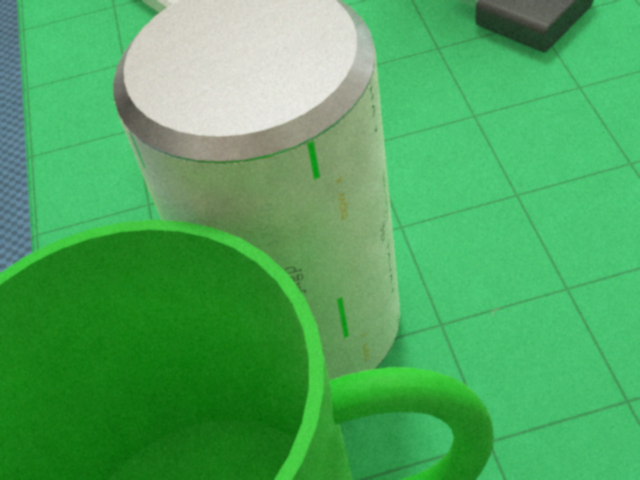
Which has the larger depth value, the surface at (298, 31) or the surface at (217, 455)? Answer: surface at (217, 455)
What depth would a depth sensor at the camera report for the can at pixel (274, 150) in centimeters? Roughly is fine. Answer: 20
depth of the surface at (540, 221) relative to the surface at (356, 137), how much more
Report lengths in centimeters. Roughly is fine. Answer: 11
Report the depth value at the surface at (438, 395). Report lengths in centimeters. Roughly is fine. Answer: 20
